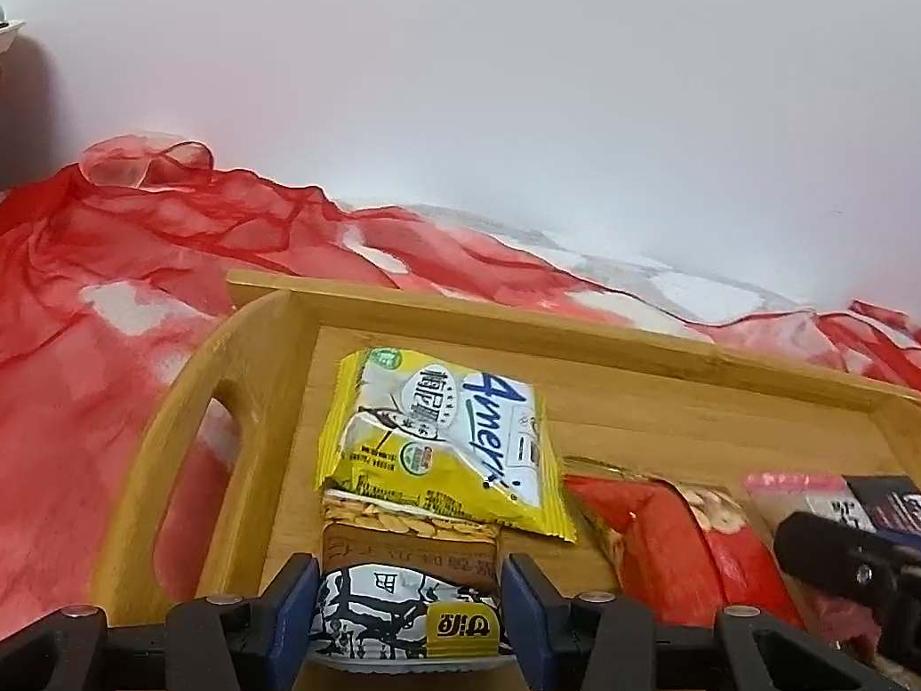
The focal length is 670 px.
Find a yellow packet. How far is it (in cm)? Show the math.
Location: (420, 431)
Endpoints: (329, 408), (558, 466)
Span in the image = √((558 − 329)² + (466 − 408)²) = 236 px
Real span ≈ 7.6 cm
Distance = focal length × real span ÷ span in the image = 670 × 7.6 ÷ 236 = 21.6 cm
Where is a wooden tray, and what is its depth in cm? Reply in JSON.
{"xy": [638, 399], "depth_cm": 28.0}
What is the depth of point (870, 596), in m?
0.119
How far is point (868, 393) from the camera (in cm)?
30.2
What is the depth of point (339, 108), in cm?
45.9
